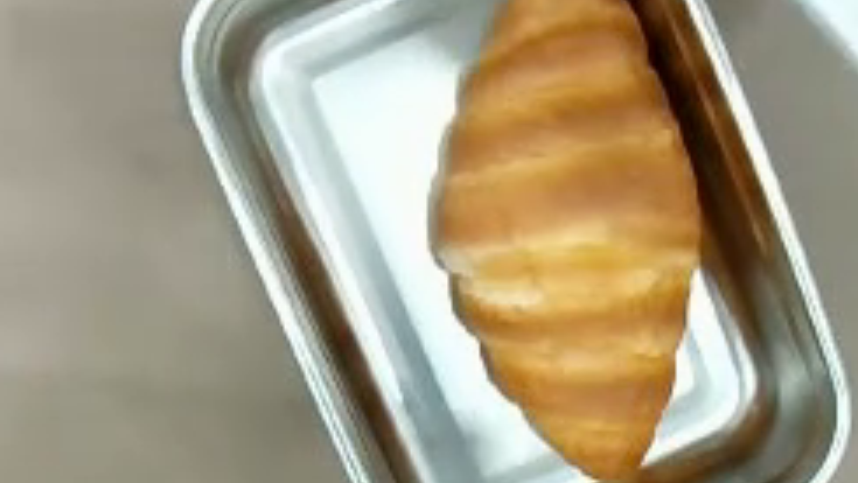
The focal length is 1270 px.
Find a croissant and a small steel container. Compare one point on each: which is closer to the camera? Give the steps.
Croissant: pixel (569, 194), depth ~ 31.8 cm
Small steel container: pixel (334, 40), depth ~ 35.5 cm
Depths: 31.8 < 35.5
Closer: croissant
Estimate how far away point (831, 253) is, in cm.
36.1
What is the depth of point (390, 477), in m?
0.364
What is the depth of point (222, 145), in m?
0.319
